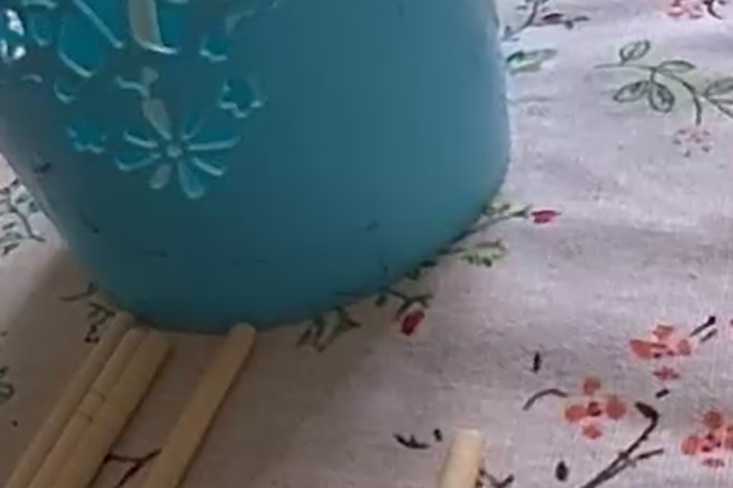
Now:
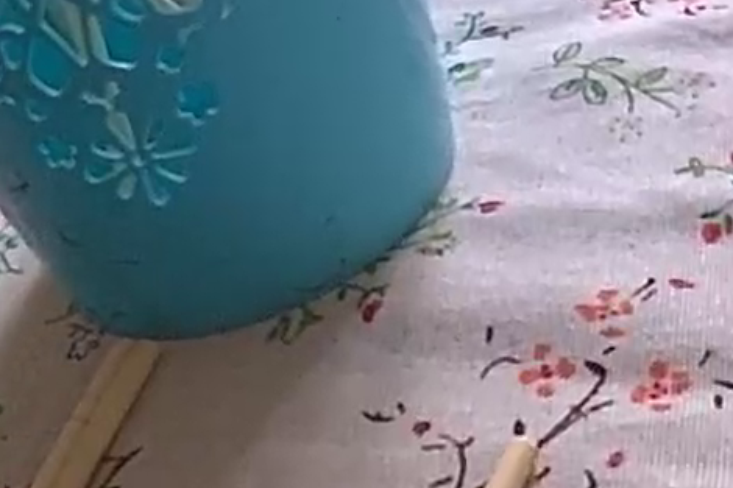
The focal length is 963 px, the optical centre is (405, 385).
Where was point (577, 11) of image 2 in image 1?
[646, 6]
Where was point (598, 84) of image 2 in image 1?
[664, 90]
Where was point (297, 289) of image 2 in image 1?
[333, 291]
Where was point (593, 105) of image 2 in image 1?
[658, 112]
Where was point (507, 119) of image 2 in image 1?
[566, 119]
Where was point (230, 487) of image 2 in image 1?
out of view
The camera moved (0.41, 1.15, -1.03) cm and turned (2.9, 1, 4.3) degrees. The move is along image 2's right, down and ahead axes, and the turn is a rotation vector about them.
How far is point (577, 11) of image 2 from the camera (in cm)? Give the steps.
Match in image 1: (646, 6)
Lens distortion: too large to triangulate
Depth by eye ≈ 24.2 cm
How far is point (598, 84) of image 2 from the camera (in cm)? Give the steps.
Match in image 1: (664, 90)
Lens distortion: too large to triangulate
Depth by eye ≈ 21.5 cm
